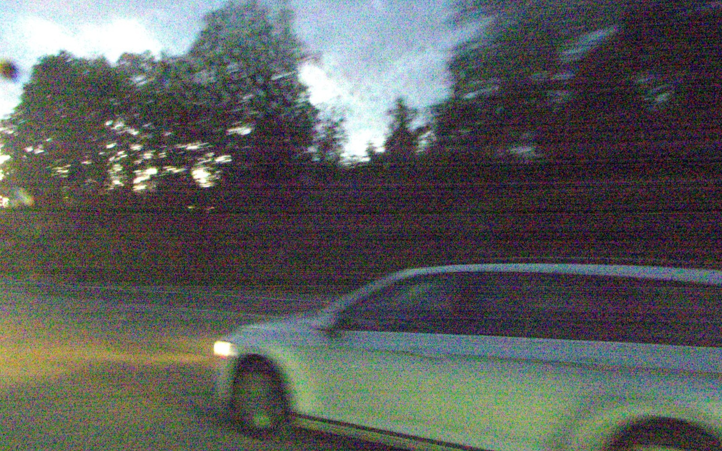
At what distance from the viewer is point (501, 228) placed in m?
20.4

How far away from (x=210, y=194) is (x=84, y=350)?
41.9m

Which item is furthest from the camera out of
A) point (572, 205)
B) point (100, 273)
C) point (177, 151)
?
point (177, 151)

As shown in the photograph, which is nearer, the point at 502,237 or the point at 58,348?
the point at 58,348

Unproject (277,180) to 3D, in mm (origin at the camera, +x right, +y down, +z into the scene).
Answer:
(-8073, -4209, 43215)

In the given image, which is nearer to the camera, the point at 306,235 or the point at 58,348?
the point at 58,348

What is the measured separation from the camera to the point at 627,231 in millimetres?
17889

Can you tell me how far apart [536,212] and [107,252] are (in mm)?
33043

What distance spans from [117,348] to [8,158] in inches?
2684

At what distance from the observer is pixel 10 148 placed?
56459 millimetres

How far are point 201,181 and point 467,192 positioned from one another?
2768 cm

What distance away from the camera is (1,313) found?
11.0 metres

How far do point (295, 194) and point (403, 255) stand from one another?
2199cm

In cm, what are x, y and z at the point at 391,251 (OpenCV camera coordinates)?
(156, 132, 2288)

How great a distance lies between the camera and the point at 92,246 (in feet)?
126

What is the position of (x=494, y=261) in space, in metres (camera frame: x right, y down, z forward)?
(5.64, 1.50, 19.13)

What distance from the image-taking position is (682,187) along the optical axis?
17613mm

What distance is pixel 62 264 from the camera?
105 feet

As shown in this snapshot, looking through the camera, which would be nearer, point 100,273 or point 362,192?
point 100,273

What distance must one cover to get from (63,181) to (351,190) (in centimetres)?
4258

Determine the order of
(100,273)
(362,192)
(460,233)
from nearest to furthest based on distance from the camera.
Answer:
(460,233) < (100,273) < (362,192)

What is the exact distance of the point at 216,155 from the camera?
146 feet

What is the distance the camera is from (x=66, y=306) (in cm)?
1282
